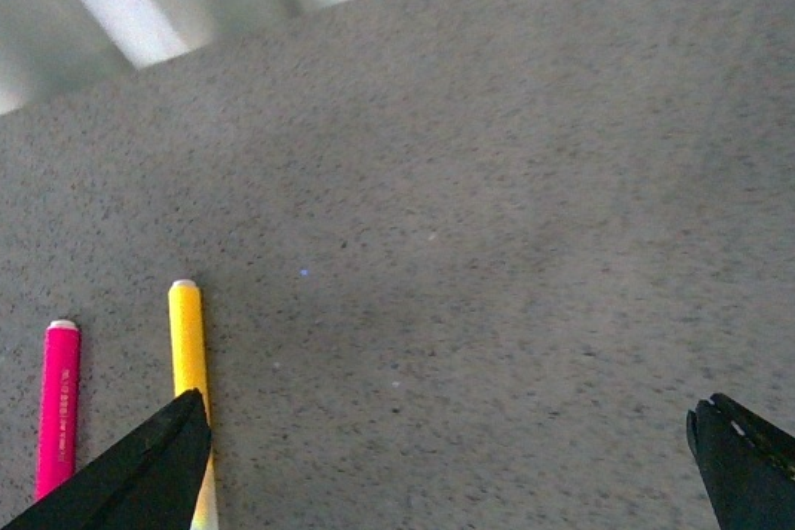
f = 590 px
**How far ahead of your fingertips is the pink pen, counting only the way the gripper faces (cm)? Digits only.**
18.7

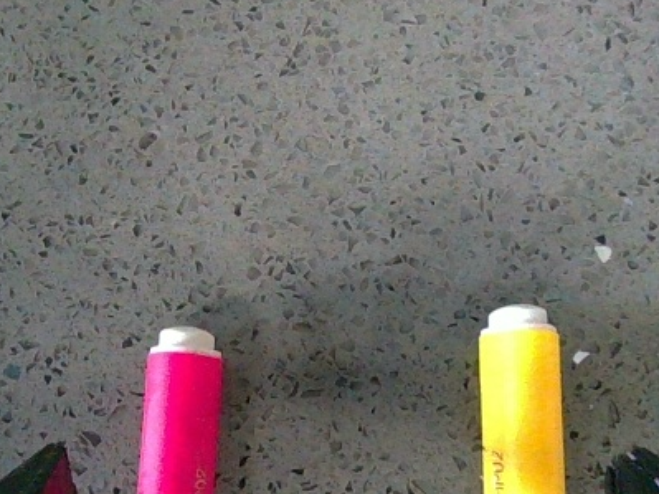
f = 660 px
**How far ahead of your fingertips is the pink pen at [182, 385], counting only the way the gripper faces (cm)? Digits only.**
2.7

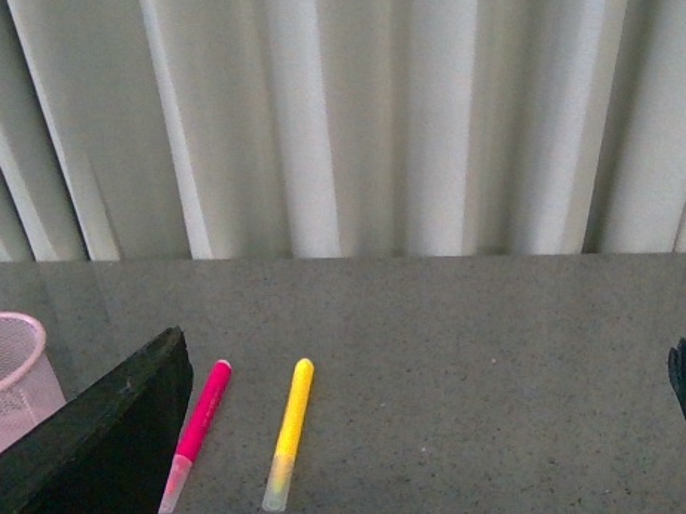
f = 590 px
**How far ahead of your fingertips is the pink pen, counting only the way the gripper faces (cm)? Digits only.**
21.3

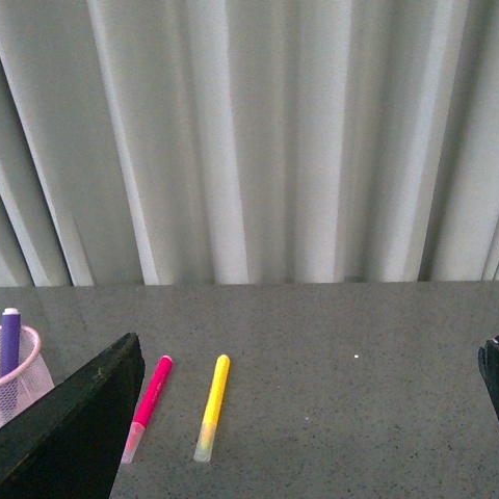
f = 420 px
**How far ahead of your fingertips is the pink pen, counting only the way the gripper faces (cm)? Digits only.**
24.3

